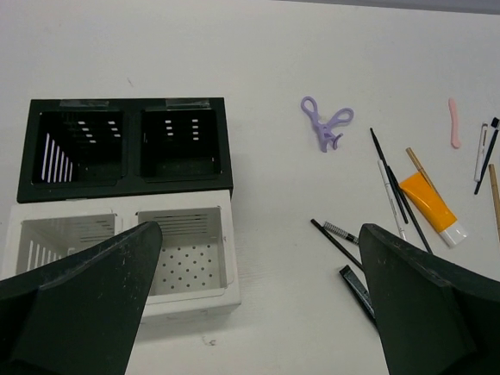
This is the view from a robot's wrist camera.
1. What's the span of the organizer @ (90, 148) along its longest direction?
185 mm
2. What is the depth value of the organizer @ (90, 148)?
391 mm
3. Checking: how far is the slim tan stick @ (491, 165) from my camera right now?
550 mm
